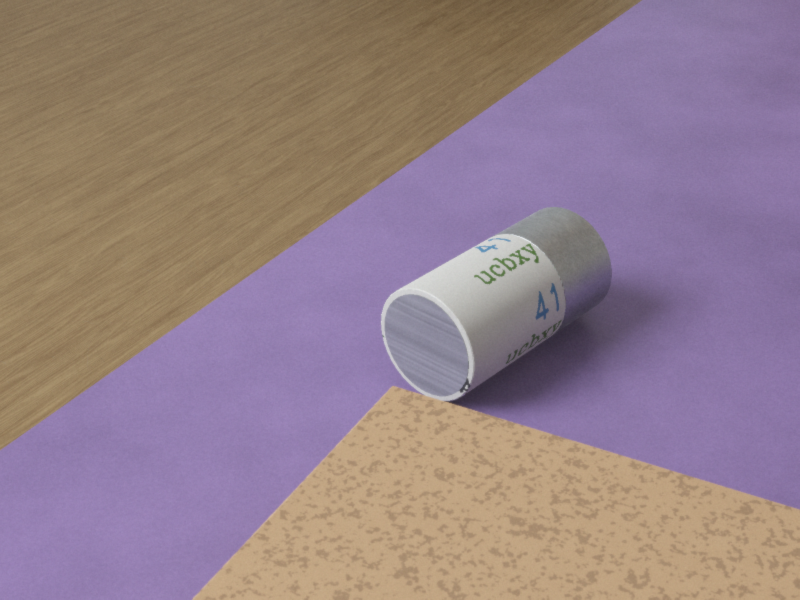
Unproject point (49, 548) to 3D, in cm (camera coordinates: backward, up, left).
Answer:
(-23.5, -4.5, 6.4)

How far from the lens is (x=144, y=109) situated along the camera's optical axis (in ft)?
7.20

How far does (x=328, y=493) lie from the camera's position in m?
0.21

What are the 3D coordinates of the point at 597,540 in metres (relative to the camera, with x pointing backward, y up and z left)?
(-0.202, -0.038, -0.031)

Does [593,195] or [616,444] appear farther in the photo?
[593,195]

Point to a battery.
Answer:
(495,302)

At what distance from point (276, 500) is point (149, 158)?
1.83 m

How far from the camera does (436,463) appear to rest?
21.8cm

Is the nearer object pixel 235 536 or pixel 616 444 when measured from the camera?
pixel 235 536

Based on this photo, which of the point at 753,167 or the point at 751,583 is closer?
the point at 751,583

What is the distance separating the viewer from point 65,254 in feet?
5.77

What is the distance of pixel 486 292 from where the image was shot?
0.872 feet

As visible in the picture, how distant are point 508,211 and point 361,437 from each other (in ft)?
0.45

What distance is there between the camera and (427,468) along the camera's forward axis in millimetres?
217

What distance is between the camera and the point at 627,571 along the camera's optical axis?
19.6 cm

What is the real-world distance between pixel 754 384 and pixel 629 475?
0.07m

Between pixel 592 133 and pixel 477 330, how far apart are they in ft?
0.50

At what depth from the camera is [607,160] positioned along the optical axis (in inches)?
14.84
